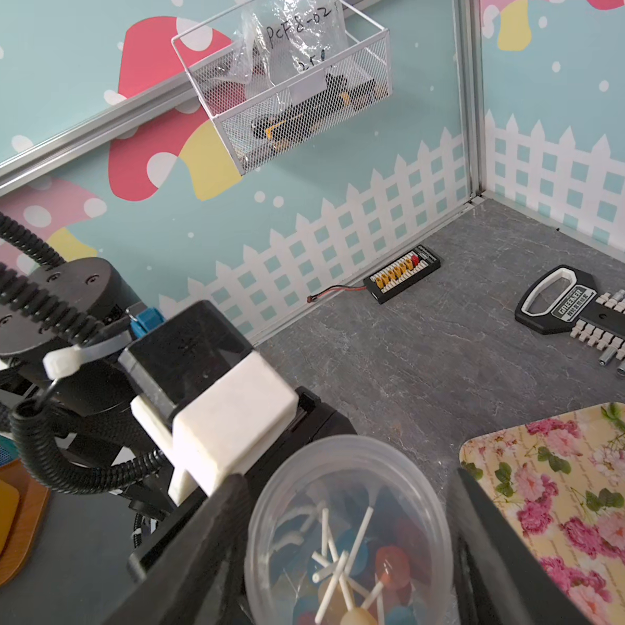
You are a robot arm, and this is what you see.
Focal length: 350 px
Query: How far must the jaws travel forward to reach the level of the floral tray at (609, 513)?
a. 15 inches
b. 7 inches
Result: b
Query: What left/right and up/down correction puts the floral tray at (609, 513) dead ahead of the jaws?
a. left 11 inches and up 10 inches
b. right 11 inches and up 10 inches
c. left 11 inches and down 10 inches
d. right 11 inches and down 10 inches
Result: d
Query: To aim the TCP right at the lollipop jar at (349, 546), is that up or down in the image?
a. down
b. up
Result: a
